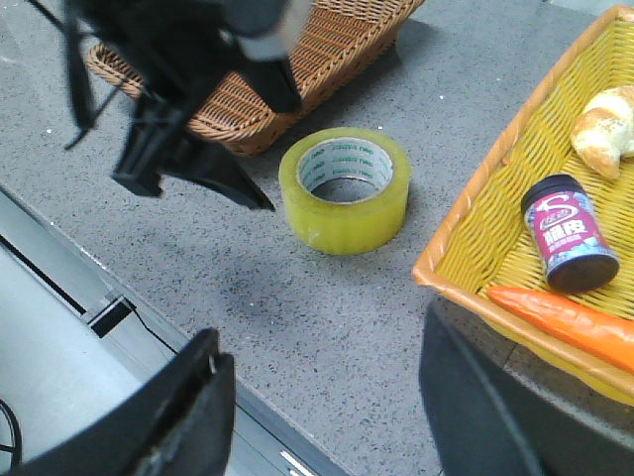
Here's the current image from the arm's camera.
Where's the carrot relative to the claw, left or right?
Right for the carrot.
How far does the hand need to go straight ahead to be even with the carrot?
Something like 17.0 centimetres.
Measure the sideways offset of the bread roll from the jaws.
Roughly 23.9 centimetres right for the bread roll.
